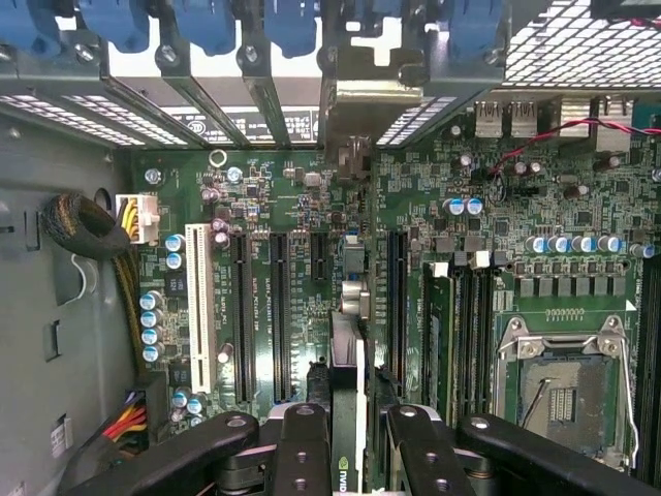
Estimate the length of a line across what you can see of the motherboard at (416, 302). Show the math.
Physical span ≈ 27.1 cm
Edge pixels: (142, 321), (641, 287)
Span in the image = √((641 - 142)² + (321 - 287)²) = 500 px
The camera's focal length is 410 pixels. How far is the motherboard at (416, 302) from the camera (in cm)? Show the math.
Distance = focal length · physical span / span in the image = 410 · 27.1 / 500 = 22.2 cm
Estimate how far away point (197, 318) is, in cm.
20.5
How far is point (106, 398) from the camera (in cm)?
19.2
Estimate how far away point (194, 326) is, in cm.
20.5
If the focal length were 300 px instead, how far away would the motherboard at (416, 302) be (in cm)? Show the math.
Distance = focal length · physical span / span in the image = 300 · 27.1 / 500 = 16.3 cm
